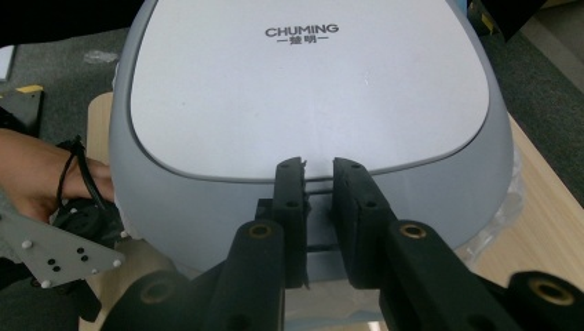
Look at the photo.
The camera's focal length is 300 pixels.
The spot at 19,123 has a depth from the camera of 1237 millimetres.
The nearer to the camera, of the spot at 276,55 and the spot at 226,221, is the spot at 226,221.
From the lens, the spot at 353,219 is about 76 millimetres away.
